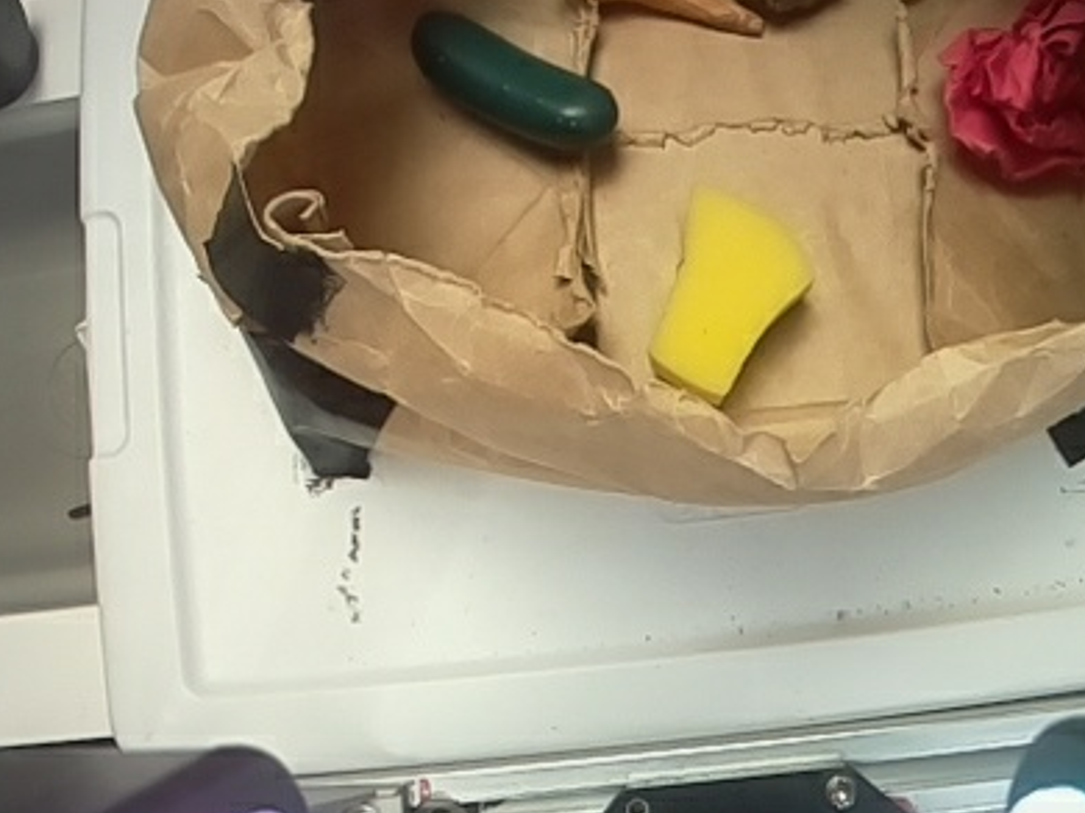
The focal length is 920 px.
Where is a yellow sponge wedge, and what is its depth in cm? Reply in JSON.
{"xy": [727, 296], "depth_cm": 26.0}
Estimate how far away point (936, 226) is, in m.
0.284
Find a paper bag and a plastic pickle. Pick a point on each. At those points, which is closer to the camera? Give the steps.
Paper bag: at (624, 430), depth ≈ 16.7 cm
Plastic pickle: at (513, 82), depth ≈ 27.3 cm
Compare the depths: 16.7 < 27.3
Answer: paper bag
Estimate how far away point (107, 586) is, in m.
0.292
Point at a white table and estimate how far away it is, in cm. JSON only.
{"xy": [705, 611], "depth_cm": 28.3}
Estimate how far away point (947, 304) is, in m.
0.281
